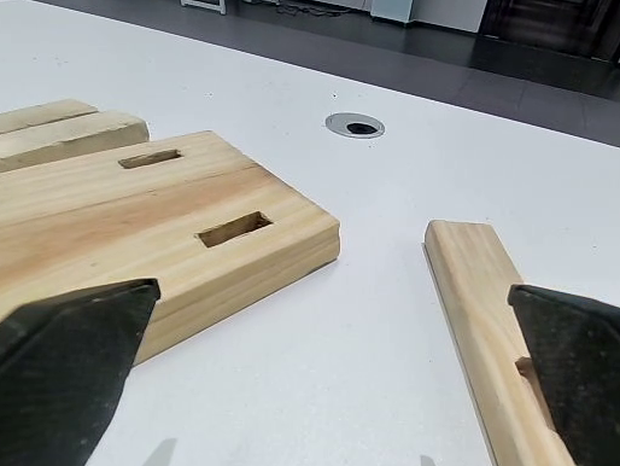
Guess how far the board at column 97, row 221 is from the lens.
18.2 centimetres
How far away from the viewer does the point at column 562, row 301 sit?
7.2 centimetres
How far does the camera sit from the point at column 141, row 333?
9.3 centimetres
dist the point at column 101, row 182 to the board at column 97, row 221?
3.5 centimetres
